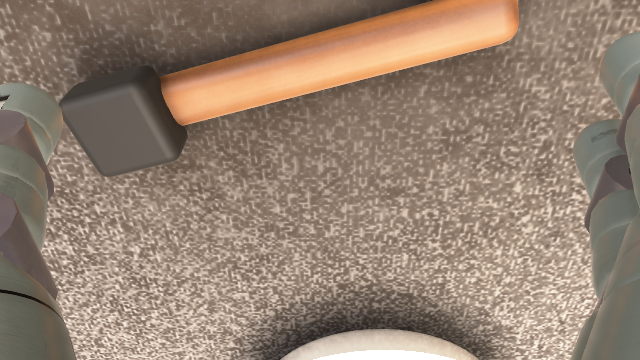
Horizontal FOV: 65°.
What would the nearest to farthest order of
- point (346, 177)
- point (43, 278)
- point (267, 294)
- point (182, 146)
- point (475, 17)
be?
1. point (43, 278)
2. point (475, 17)
3. point (182, 146)
4. point (346, 177)
5. point (267, 294)

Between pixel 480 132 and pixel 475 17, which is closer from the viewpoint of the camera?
pixel 475 17

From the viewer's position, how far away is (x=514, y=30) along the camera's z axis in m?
0.290

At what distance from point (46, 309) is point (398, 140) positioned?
1.014ft

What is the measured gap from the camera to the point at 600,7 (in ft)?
0.994

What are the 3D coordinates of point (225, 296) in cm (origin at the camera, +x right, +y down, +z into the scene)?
(-8.8, 10.8, 46.6)

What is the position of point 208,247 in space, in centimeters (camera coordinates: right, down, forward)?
(-9.5, 5.8, 42.9)

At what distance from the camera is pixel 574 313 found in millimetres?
470

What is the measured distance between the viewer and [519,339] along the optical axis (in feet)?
1.624

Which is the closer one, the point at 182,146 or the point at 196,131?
the point at 182,146

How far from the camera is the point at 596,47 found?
0.318 meters

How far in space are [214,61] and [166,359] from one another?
0.348 meters

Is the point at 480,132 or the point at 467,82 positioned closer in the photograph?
the point at 467,82

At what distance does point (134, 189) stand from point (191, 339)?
0.626ft

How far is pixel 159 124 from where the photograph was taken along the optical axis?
0.309 meters

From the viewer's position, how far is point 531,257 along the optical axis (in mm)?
428

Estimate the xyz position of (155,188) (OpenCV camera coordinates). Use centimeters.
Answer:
(-12.8, 0.7, 39.2)

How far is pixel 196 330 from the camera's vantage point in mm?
497

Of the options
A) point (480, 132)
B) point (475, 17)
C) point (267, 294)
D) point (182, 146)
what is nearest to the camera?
point (475, 17)

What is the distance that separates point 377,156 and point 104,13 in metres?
0.204

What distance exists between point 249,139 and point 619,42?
27.7 cm

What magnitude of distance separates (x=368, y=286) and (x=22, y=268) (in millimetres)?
392

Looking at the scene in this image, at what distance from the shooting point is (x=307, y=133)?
0.360 metres
